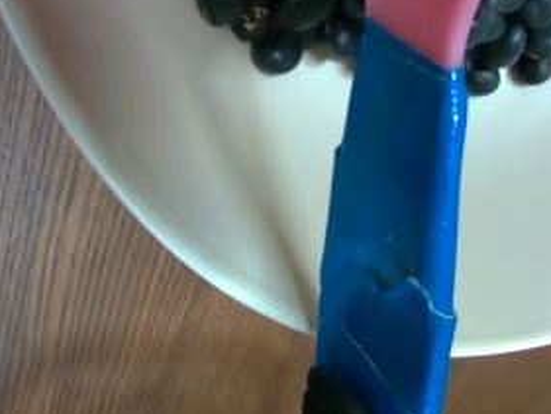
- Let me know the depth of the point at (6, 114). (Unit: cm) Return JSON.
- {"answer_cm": 17.2}
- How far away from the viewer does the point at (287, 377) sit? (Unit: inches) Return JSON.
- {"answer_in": 10.9}
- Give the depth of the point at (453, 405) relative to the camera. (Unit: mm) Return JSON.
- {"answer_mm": 337}
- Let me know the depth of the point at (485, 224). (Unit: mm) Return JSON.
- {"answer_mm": 130}
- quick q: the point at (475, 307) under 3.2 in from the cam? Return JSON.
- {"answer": false}
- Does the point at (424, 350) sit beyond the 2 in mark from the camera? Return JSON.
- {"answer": true}
